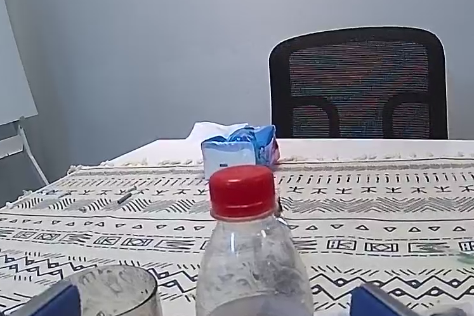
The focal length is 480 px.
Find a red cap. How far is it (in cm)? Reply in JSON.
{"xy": [243, 193], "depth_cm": 22.3}
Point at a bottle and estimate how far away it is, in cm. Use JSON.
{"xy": [254, 299], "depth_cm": 22.5}
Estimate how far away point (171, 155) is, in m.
1.07
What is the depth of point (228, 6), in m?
1.87
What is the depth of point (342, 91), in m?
1.14
